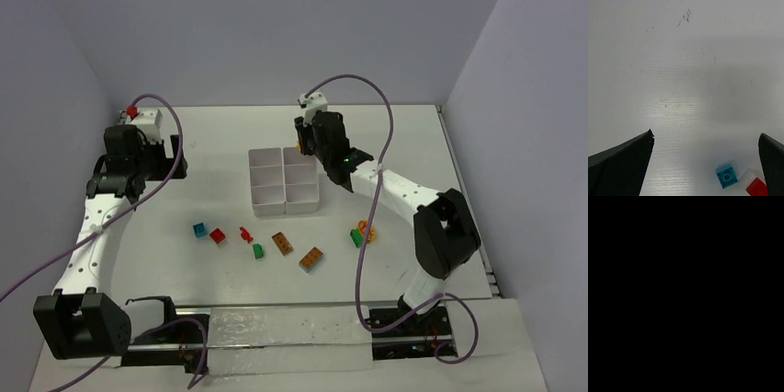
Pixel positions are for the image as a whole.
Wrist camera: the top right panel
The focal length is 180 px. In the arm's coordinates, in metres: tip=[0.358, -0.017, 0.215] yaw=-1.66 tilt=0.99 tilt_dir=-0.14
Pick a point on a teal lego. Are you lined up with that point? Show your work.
Teal lego: pixel (726, 176)
Going straight down, the gripper lands at: (701, 134)
Gap right in the image ≈ 0.048 m
Gap up in the image ≈ -0.076 m
Image right, in the arm's axes = (cos(yaw), sin(yaw)) = (cos(-1.66), sin(-1.66)) = (-0.089, -0.996)
Image up, in the arm's axes = (-sin(yaw), cos(yaw)) = (0.996, -0.089)
Move = gap right × image right + gap up × image up = 0.048 × (-0.089, -0.996) + (-0.076) × (0.996, -0.089) = (-0.080, -0.041) m
Goal = tip + move = (0.358, -0.017) + (-0.080, -0.041) = (0.278, -0.058) m
Distance to move = √((-0.080)² + (-0.041)²) = 0.090 m
Lined up (within 0.02 m)? 0.090 ≥ 0.02, so no
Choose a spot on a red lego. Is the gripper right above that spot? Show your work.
Red lego: pixel (757, 192)
Going straight down, the gripper lands at: (701, 134)
Gap right in the image ≈ 0.099 m
Gap up in the image ≈ -0.099 m
Image right, in the arm's axes = (cos(yaw), sin(yaw)) = (cos(-1.66), sin(-1.66)) = (-0.089, -0.996)
Image up, in the arm's axes = (-sin(yaw), cos(yaw)) = (0.996, -0.089)
Move = gap right × image right + gap up × image up = 0.099 × (-0.089, -0.996) + (-0.099) × (0.996, -0.089) = (-0.107, -0.090) m
Goal = tip + move = (0.358, -0.017) + (-0.107, -0.090) = (0.251, -0.107) m
Distance to move = √((-0.107)² + (-0.090)²) = 0.140 m
Lined up (within 0.02 m)? 0.140 ≥ 0.02, so no
